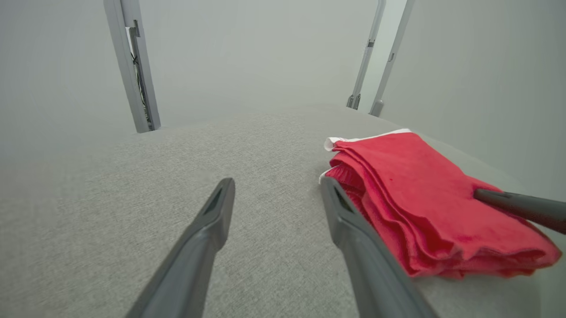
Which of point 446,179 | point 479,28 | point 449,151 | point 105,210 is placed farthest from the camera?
point 479,28

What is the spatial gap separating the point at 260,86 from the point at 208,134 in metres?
0.491

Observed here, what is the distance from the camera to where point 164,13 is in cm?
48.6

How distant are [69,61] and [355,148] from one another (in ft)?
1.880

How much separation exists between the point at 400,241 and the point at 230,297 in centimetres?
13.3

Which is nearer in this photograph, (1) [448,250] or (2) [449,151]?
(1) [448,250]

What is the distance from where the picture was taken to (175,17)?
1.649ft

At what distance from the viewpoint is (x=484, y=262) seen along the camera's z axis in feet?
0.538

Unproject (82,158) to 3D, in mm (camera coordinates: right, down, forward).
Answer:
(-236, -13, 245)

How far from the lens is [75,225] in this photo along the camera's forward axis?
163 millimetres

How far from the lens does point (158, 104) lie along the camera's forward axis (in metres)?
0.577

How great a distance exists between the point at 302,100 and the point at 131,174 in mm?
795

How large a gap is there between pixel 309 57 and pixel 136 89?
0.602 m

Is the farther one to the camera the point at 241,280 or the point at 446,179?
the point at 446,179

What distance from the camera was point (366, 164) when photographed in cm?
20.2

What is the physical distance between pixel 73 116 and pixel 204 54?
13.58 inches

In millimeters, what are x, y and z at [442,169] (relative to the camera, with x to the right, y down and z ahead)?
(175, 0, 233)

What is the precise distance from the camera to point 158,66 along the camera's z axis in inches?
20.94

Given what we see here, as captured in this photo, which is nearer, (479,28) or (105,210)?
(105,210)

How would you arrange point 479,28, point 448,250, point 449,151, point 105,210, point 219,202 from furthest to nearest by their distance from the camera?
point 479,28 > point 449,151 > point 105,210 > point 448,250 > point 219,202

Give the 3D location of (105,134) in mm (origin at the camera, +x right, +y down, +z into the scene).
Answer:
(-434, -86, 515)

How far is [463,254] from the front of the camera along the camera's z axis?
0.487 ft

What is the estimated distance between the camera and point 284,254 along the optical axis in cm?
16.7
